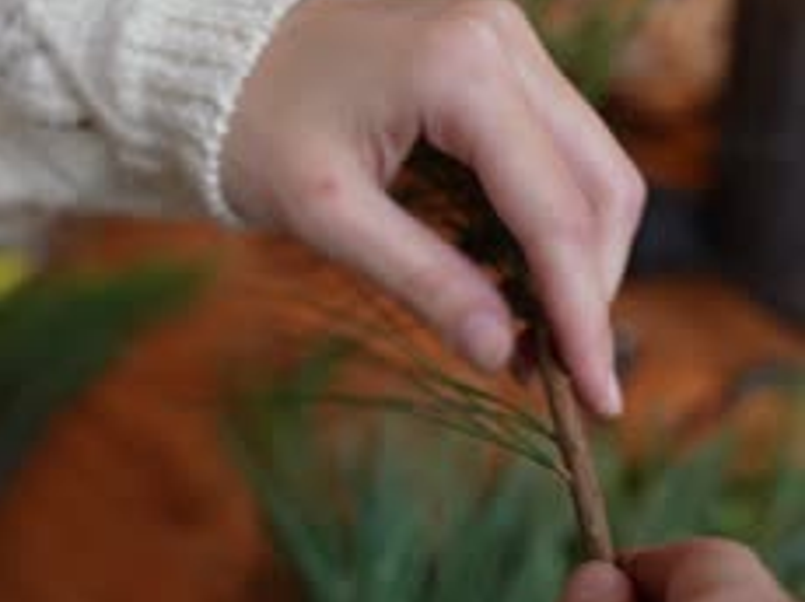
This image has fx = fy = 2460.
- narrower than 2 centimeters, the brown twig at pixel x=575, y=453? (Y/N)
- Y
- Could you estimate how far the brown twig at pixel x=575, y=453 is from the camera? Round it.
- 65 centimeters
